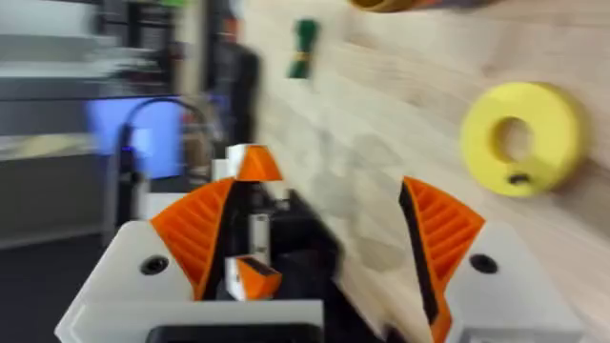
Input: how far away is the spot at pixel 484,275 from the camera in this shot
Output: The depth of the spot at pixel 484,275 is 9.5 cm.
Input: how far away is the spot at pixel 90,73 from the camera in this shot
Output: The depth of the spot at pixel 90,73 is 384.4 cm.
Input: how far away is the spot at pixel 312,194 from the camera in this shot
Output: The depth of the spot at pixel 312,194 is 62.3 cm.
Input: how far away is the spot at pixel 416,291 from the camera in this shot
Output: The depth of the spot at pixel 416,291 is 41.0 cm.
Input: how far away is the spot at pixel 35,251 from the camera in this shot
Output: The depth of the spot at pixel 35,251 is 284.9 cm.
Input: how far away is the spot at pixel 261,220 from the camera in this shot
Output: The depth of the spot at pixel 261,220 is 44.2 cm.
